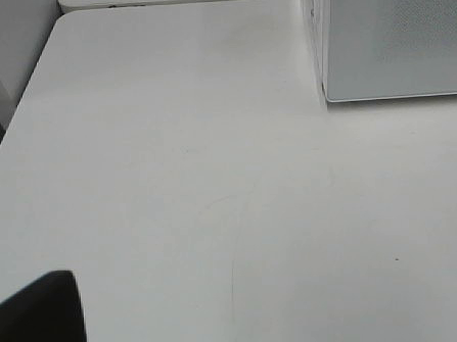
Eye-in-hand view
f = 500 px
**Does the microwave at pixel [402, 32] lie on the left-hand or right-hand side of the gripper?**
Easy: right.

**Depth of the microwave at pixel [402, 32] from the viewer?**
The depth is 45cm.

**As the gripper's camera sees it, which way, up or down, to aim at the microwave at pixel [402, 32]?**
It's up.

